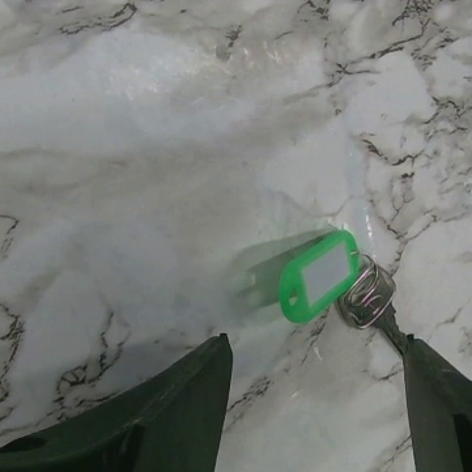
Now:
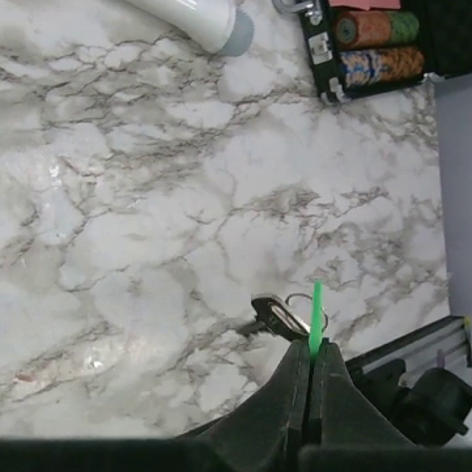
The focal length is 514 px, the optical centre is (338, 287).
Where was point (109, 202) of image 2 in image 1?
[433, 204]
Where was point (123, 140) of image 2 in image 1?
[451, 75]
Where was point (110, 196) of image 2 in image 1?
[434, 193]
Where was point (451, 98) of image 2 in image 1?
out of view
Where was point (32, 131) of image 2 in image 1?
[312, 92]
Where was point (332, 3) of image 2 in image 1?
out of view
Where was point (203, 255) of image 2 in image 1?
out of view
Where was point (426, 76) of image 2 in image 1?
out of view
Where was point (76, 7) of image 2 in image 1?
out of view
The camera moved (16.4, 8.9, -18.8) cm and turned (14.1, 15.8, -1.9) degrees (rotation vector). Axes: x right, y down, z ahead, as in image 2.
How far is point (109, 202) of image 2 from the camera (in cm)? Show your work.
In image 1: (433, 204)
Lens distortion: small
With the camera's turn undone = (433, 204) rotated by (-14.1, -15.8, 1.9) degrees = (290, 333)
Parallax in x = 290 - 109 = 181 px
Pixels from centre = 290 - 338 = -48 px
Depth = (focal length × move right - pixels from centre × move ahead) / parallax = (514 × 16.4 - (-48) × (-18.8)) / 181 = (8429.6 - 902.4) / 181 = 7527.2 / 181 = 41.6 cm
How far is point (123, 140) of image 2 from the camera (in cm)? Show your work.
In image 1: (451, 75)
Lens distortion: small
With the camera's turn undone = (451, 75) rotated by (-14.1, -15.8, 1.9) degrees = (309, 217)
Parallax in x = 309 - 123 = 186 px
Pixels from centre = 309 - 338 = -29 px
Depth = (focal length × move right - pixels from centre × move ahead) / parallax = (514 × 16.4 - (-29) × (-18.8)) / 186 = (8429.6 - 545.2) / 186 = 7884.4 / 186 = 42.4 cm
